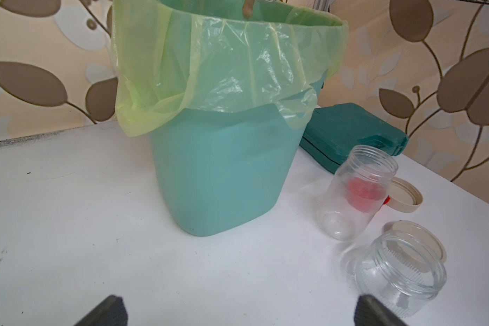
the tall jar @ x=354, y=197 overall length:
14 cm
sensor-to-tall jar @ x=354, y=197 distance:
32 cm
